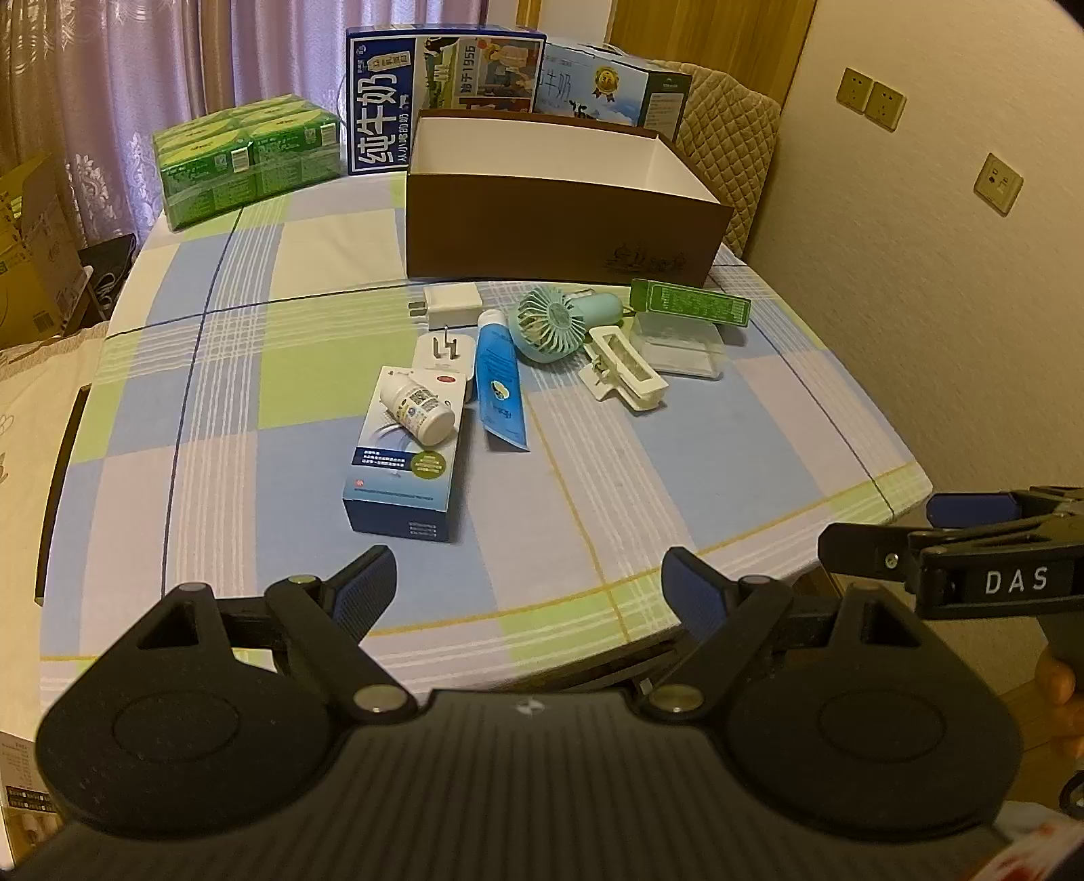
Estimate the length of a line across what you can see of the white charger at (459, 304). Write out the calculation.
Actual size ≈ 5.2 cm
Edge pixels: (426, 308), (483, 302)
Size in pixels = √((483 - 426)² + (308 - 302)²) = 57 px
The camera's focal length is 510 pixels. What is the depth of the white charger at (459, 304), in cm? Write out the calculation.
Distance = focal length · actual size / size in pixels = 510 · 5.2 / 57 = 46.5 cm
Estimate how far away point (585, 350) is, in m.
0.459
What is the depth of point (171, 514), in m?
0.294
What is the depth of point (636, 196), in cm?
45.3
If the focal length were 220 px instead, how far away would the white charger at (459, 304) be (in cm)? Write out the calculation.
Distance = focal length · actual size / size in pixels = 220 · 5.2 / 57 = 20.1 cm
